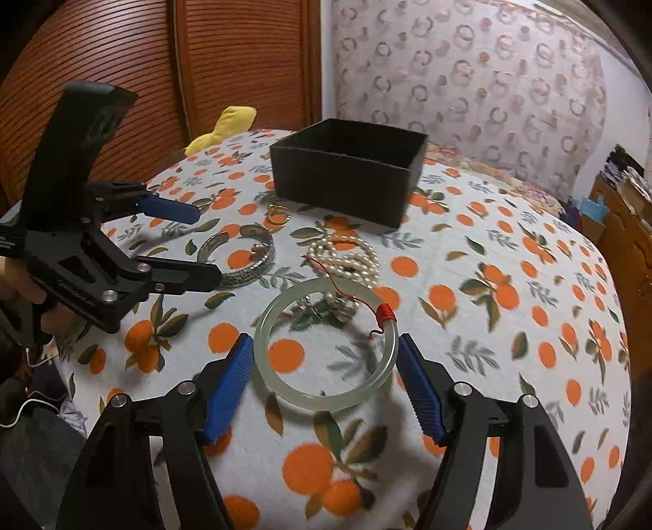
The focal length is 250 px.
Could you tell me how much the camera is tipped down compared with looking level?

Approximately 46°.

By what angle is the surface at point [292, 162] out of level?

Approximately 88°.

